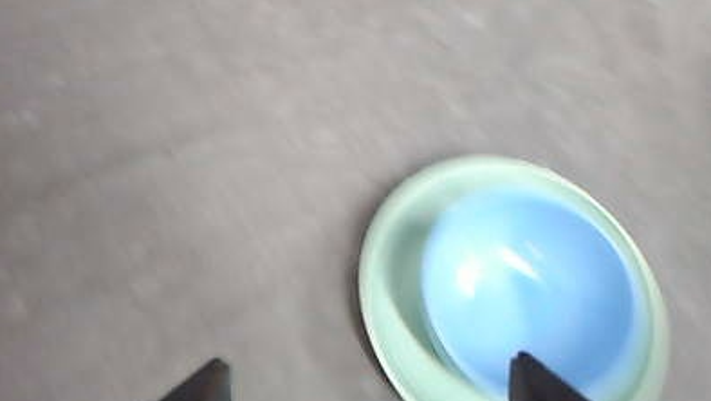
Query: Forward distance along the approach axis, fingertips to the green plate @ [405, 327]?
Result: ~33.8cm.
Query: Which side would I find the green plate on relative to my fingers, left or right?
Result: Right.
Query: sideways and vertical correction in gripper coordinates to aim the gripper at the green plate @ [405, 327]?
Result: Right by 1.9cm, down by 19.0cm.
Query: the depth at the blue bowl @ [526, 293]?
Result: ~53.9cm.
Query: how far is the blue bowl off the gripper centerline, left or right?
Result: Right by 10.0cm.
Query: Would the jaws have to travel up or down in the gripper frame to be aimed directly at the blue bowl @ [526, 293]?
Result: Down.
